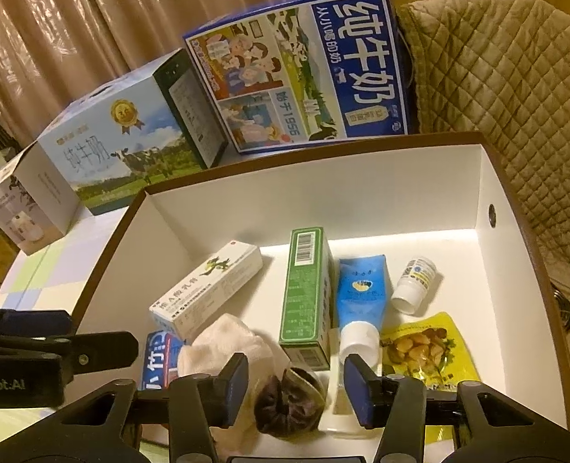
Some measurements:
Input: I'm trying to figure out how much farther back the stiff green carton located at 304,300 is than the dark crinkly pouch located at 287,403. Any idea, in cm?
Output: 3.6
Input: Estimate how far point 244,75 lies from the stiff green carton located at 304,300 in the physical scene. [cm]
Output: 34.5
Input: Please report the distance between the lens and the round bottle located at 414,282. [cm]
Output: 27.8
Input: What distance separates point 233,296 from the camera, in cm?
Output: 36.3
Input: Give me the depth of point 561,132. [cm]
Output: 43.8
Input: Using depth, how far is the dark crinkly pouch located at 287,403 from the round bottle located at 414,282, in cm?
Output: 14.4
Input: how far is point 249,77 from point 360,203 in real life
[cm]
Output: 26.1
